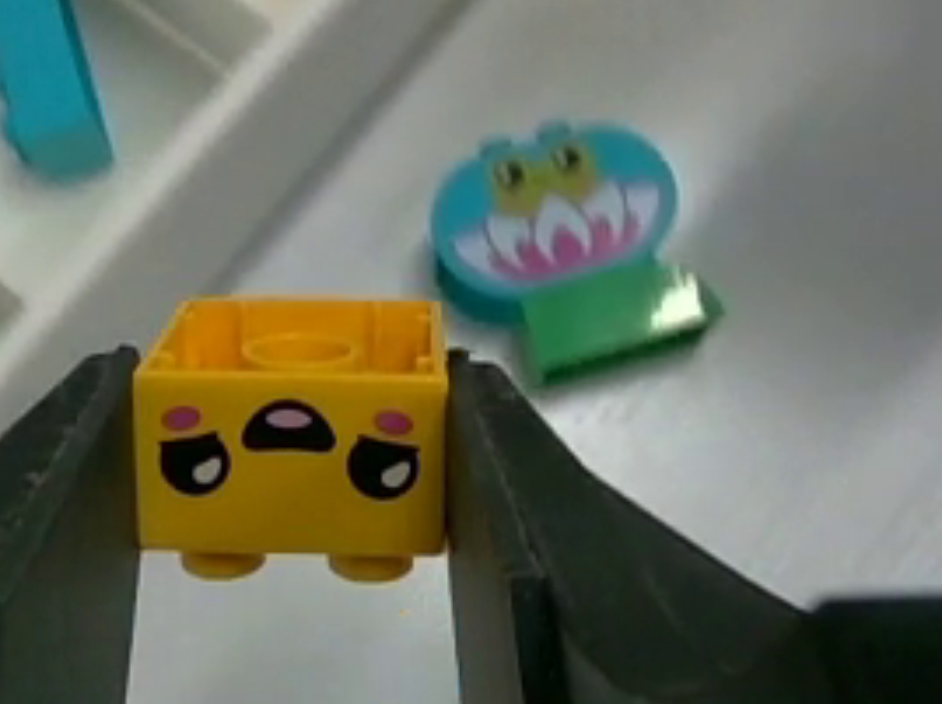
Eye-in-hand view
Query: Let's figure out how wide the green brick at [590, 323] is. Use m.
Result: 0.022
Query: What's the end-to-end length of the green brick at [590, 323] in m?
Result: 0.046
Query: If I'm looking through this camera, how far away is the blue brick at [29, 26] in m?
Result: 0.363
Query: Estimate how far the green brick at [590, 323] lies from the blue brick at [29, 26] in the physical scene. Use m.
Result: 0.165
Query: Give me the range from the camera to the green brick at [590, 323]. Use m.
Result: 0.338
